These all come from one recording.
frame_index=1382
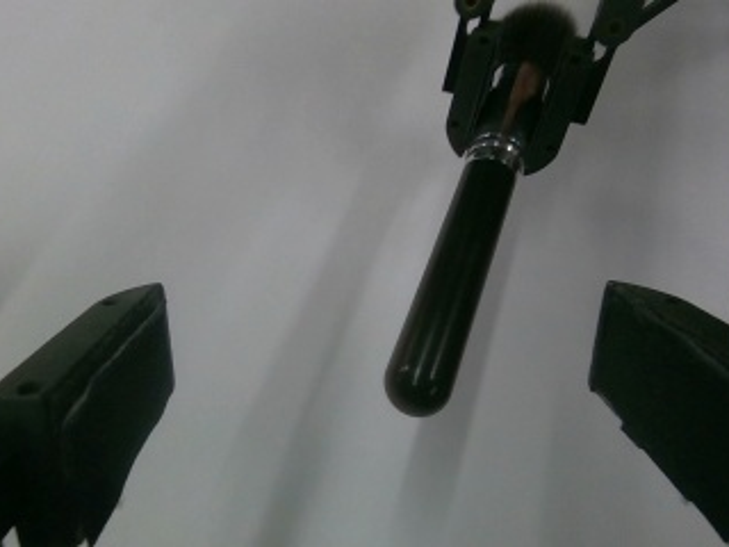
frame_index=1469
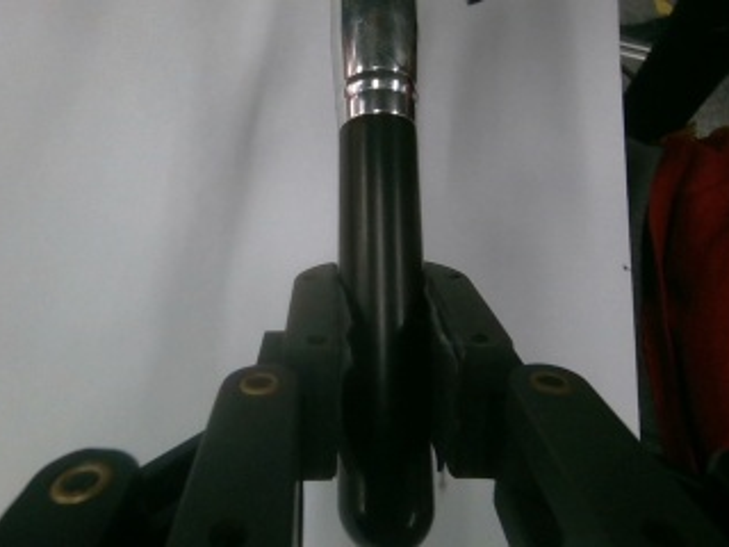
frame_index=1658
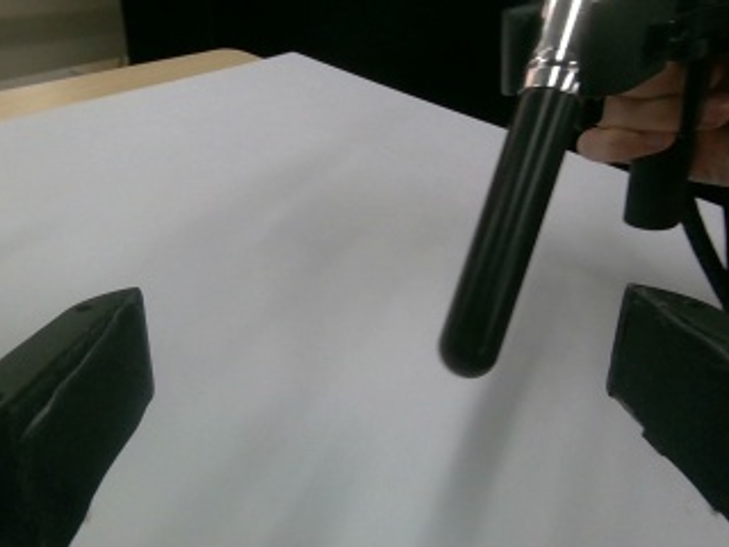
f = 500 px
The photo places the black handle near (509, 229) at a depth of thirteen centimetres.
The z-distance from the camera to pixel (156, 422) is nineteen centimetres.
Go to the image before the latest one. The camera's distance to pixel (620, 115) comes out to twenty-two centimetres.
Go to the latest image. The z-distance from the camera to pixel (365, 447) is twenty centimetres.
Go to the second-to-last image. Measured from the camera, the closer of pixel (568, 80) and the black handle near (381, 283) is the black handle near (381, 283).
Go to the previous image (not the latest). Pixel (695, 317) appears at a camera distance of twenty-four centimetres.
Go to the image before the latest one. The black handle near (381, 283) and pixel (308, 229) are nine centimetres apart.
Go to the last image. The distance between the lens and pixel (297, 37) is one hundred twenty centimetres.
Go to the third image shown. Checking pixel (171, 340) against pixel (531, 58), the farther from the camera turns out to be pixel (171, 340).
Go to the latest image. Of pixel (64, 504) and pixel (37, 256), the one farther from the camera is pixel (37, 256).
